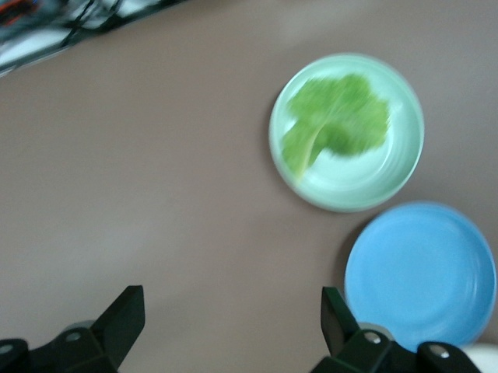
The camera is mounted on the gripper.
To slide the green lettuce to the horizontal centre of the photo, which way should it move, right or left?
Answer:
left
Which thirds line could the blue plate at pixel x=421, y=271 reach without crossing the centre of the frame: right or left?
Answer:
right
